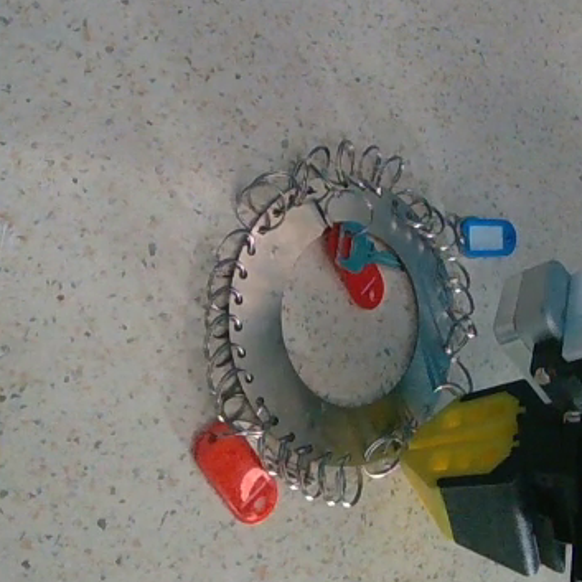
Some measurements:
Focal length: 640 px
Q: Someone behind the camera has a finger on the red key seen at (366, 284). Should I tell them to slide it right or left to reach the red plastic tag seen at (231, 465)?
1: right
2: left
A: 2
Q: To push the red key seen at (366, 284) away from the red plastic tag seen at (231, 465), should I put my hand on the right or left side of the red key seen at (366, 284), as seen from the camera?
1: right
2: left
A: 2
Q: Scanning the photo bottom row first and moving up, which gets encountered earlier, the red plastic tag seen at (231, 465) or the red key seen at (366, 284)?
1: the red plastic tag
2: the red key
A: 1
